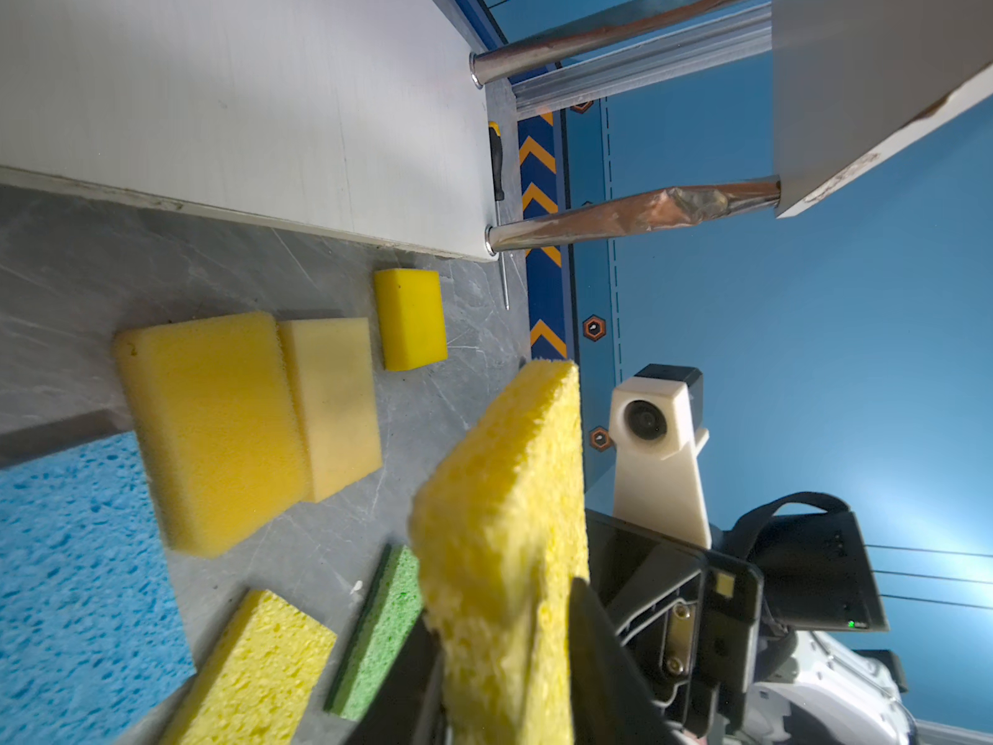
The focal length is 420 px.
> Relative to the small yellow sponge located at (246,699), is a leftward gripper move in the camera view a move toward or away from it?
toward
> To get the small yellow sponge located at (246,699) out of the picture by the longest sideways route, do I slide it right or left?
right
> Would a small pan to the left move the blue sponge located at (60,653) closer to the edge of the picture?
no
